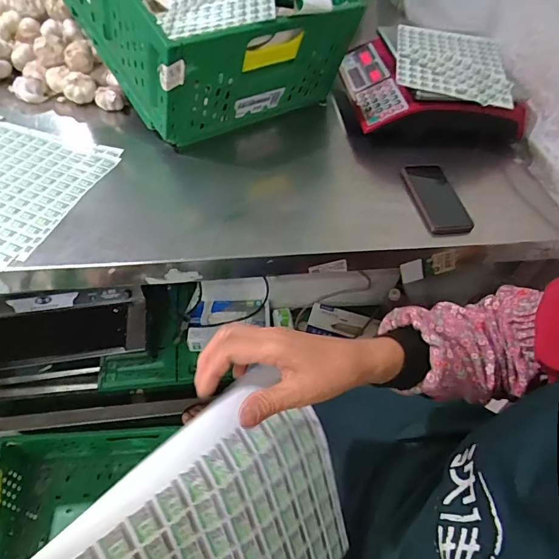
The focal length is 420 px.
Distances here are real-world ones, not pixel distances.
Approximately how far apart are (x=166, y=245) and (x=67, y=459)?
831 millimetres

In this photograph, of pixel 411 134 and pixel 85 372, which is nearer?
pixel 411 134

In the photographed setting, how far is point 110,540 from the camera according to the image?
0.873 ft

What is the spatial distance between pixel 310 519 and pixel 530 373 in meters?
0.25

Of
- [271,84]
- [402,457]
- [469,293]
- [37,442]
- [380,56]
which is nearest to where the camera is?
[402,457]

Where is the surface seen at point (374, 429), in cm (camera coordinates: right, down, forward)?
(12.7, 20.0, 56.6)

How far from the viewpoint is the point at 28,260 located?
23.30 inches

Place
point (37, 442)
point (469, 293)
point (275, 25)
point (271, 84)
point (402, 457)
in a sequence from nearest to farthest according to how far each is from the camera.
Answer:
point (402, 457), point (275, 25), point (271, 84), point (37, 442), point (469, 293)

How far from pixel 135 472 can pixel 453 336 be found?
29.3 cm

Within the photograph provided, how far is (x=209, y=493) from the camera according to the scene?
30.8 cm

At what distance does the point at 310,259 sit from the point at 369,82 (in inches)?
17.25

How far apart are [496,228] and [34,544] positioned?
1232 millimetres

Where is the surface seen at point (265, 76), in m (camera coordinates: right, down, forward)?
(-0.025, -0.366, 0.767)

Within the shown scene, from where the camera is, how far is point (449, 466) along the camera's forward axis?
15.07 inches

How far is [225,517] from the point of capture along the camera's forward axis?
0.32 m

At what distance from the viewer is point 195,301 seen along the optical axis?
3.856 feet

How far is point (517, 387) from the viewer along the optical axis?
1.370 feet

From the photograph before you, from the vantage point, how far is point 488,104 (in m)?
0.75

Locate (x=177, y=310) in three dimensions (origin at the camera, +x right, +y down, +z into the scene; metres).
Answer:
(-0.280, 0.084, 1.161)

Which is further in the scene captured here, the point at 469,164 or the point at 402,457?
the point at 469,164

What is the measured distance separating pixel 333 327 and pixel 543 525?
0.92m

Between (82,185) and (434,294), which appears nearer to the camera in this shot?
(82,185)

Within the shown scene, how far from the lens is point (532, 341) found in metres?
0.40
